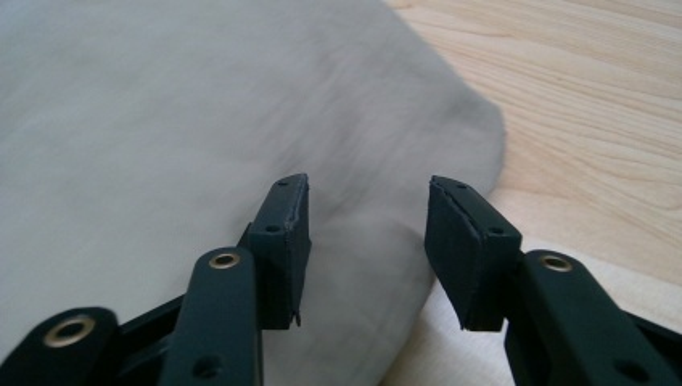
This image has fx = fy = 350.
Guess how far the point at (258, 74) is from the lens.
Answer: 19.0 cm.
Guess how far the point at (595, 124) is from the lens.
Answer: 16.1 cm.
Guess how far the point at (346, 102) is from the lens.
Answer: 17.5 cm.
